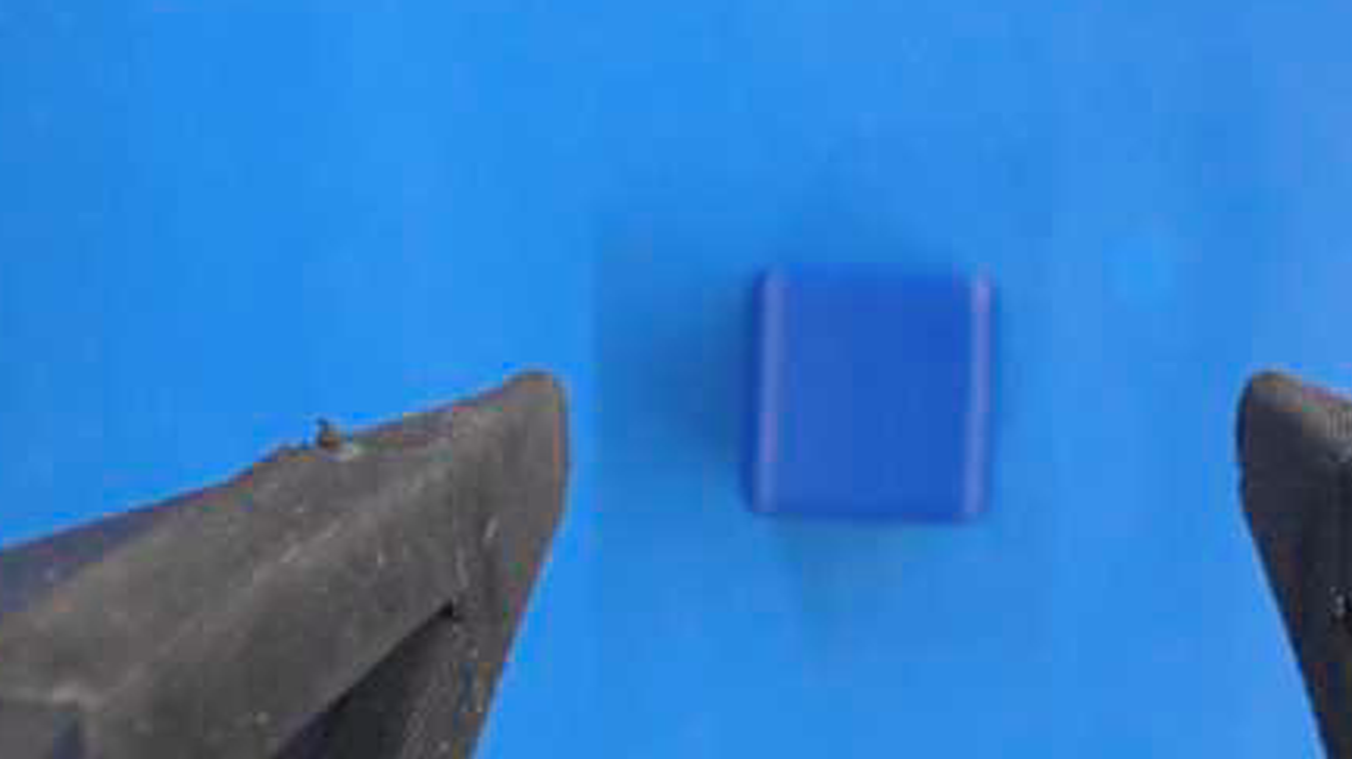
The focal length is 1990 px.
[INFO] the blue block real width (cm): 3.8
